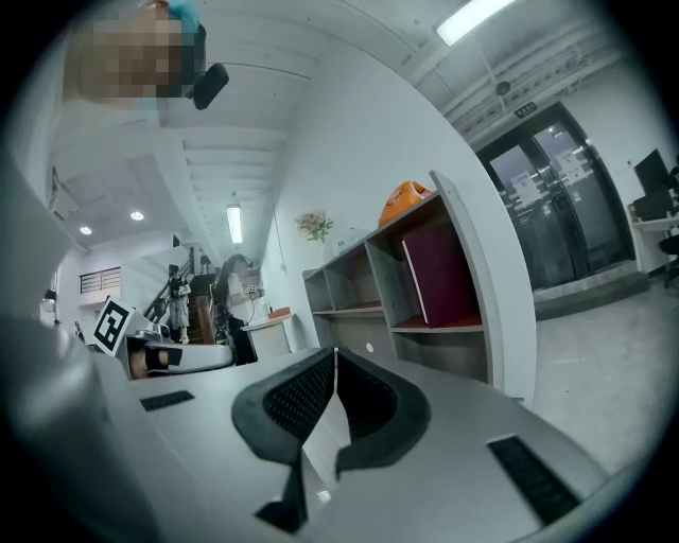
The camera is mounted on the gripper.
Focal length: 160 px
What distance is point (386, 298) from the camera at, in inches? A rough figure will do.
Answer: 18 inches
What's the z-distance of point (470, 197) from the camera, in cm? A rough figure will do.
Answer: 31 centimeters
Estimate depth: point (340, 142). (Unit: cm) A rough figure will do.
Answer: 70 centimeters
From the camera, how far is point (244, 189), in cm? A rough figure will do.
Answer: 210 centimeters
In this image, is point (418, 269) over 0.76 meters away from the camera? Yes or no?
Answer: No
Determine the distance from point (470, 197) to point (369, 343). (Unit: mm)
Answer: 699 millimeters
